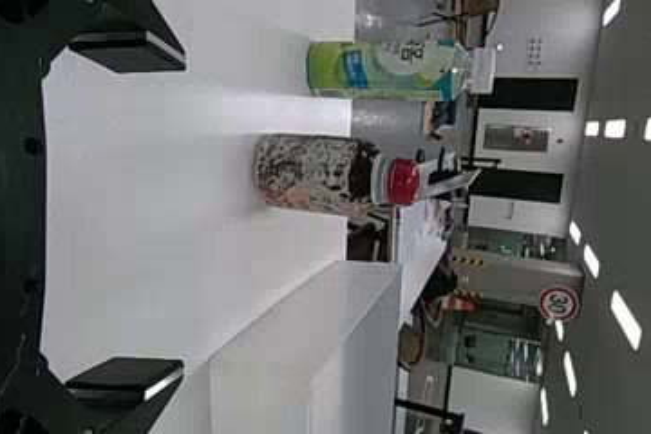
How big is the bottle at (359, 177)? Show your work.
True size ≈ 13.2 cm
Edges: (254, 169), (418, 183)
Size in pixels = √((418 - 254)² + (183 - 169)²) = 165 px
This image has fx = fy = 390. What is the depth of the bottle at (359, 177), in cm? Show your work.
Distance from the camera = focal length · true size / size in pixels = 390 · 13.2 / 165 = 31.2 cm
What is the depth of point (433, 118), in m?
5.193
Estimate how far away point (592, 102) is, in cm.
950.7
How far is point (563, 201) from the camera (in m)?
10.460
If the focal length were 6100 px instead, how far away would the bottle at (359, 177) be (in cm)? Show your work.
Distance from the camera = focal length · true size / size in pixels = 6100 · 13.2 / 165 = 488.0 cm
